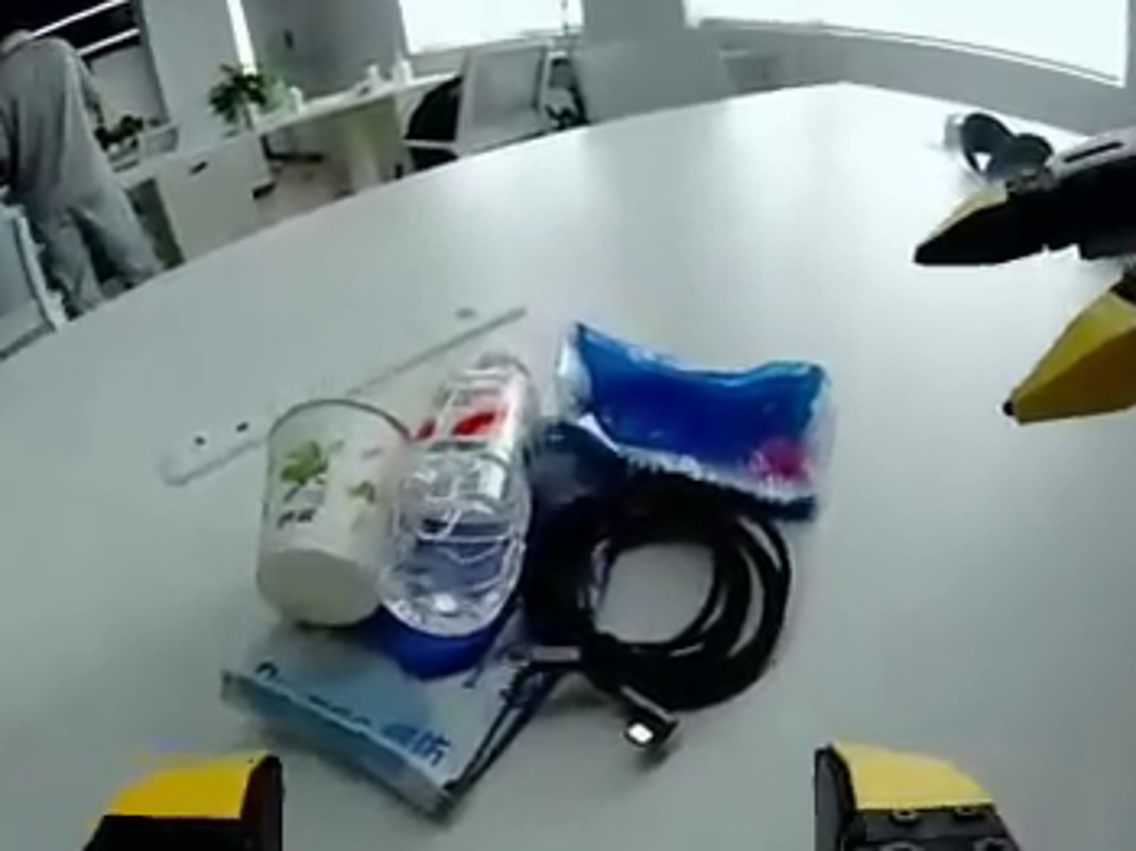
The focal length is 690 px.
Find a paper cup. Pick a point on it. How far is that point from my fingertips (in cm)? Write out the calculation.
Where the fingertips would meet: at (514, 736), depth ≈ 12.4 cm
Paper cup: at (335, 453), depth ≈ 28.4 cm
Ahead = object depth − fingertip depth = 28.4 − 12.4 = 16.0 cm
Right of the fingertips ≈ -7.9 cm
Down from the fingertips ≈ -5.8 cm
Total distance = √(ahead² + right² + down²) = √(16.0² + (-7.9)² + (-5.8)²) = 18.8 cm
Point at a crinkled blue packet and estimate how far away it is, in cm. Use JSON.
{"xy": [744, 433], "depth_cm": 32.7}
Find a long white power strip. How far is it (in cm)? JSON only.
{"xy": [206, 449], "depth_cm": 44.1}
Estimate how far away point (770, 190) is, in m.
0.725
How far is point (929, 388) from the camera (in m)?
0.374
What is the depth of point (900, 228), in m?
0.596
